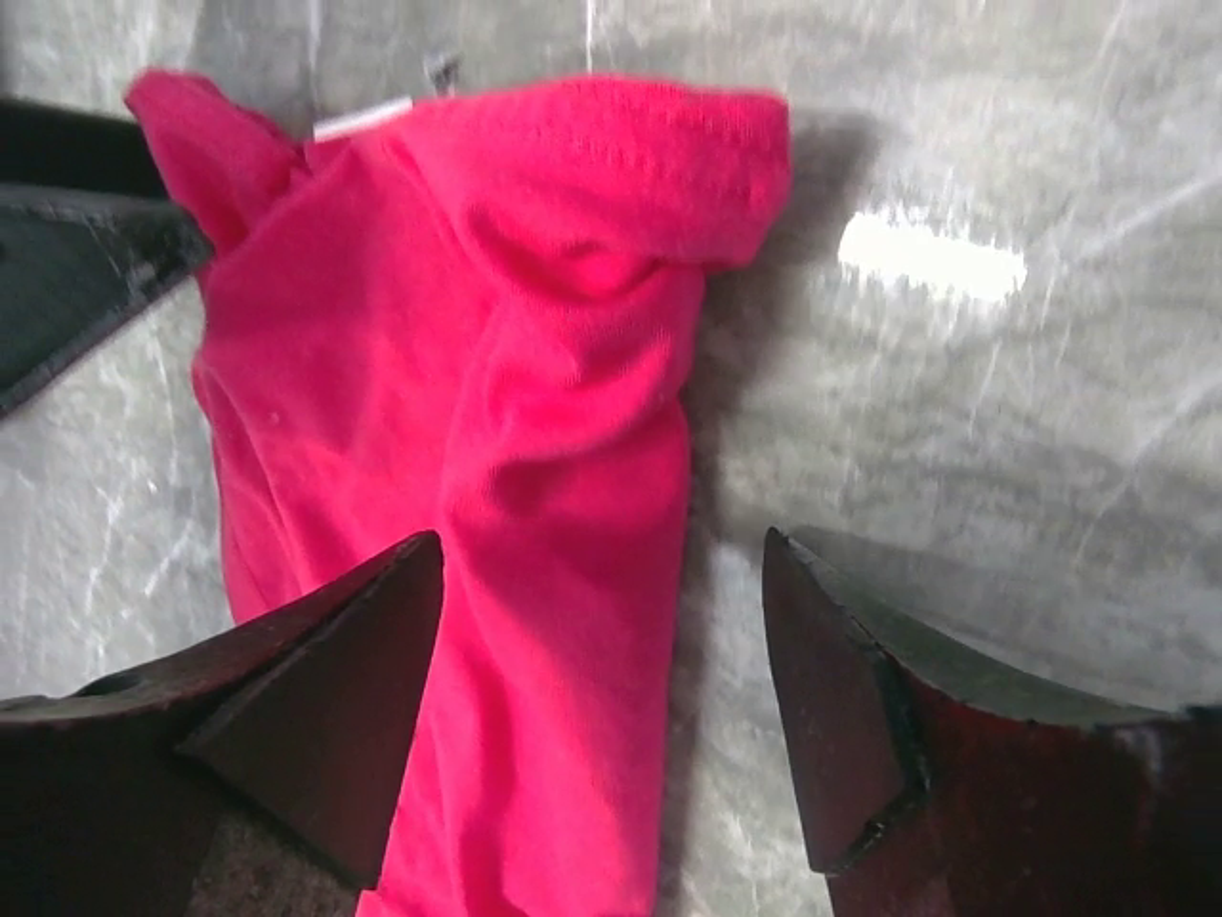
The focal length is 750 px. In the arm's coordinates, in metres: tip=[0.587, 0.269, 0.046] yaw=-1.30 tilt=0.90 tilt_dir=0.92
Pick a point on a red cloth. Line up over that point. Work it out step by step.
Red cloth: at (451, 295)
Where the gripper would land: (608, 544)
Offset right in the picture: about -0.045 m
Offset up in the picture: about 0.049 m
Picture right, in the arm's axes = (cos(yaw), sin(yaw)) = (cos(-1.30), sin(-1.30)) = (0.267, -0.964)
Picture up, in the arm's axes = (-sin(yaw), cos(yaw)) = (0.964, 0.267)
Move = offset right * picture right + offset up * picture up = -0.045 * (0.267, -0.964) + 0.049 * (0.964, 0.267) = (0.035, 0.056) m
Goal = tip + move = (0.587, 0.269) + (0.035, 0.056) = (0.622, 0.325) m
Length of the move = sqrt(0.035^2 + 0.056^2) = 0.066 m
Lined up before moving (within 0.02 m)? 0.066 >= 0.02, so no
